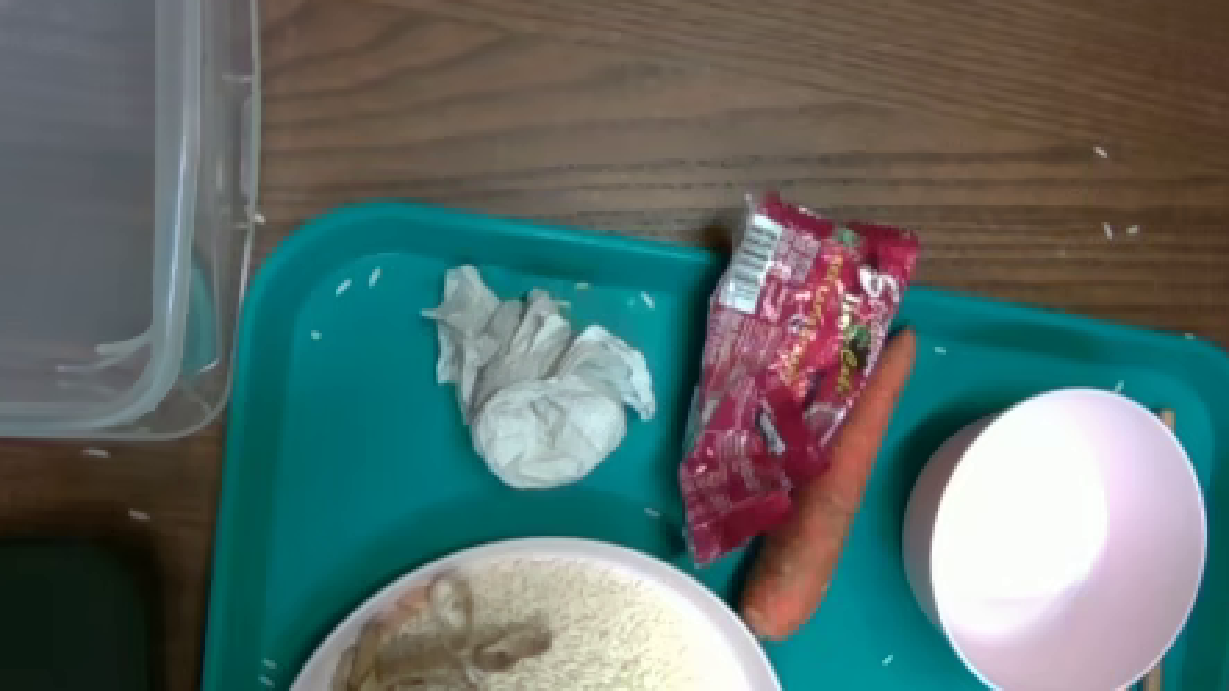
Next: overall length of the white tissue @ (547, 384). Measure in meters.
Roughly 0.073 meters.
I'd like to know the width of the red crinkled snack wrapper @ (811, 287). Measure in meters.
Something like 0.057 meters.
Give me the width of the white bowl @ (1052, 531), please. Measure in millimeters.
115 millimeters wide.
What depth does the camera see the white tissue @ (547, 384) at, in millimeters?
Around 298 millimeters.
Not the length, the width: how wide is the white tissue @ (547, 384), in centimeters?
Probably around 5.2 centimeters.
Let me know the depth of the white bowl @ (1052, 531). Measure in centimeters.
Approximately 38.0 centimeters.
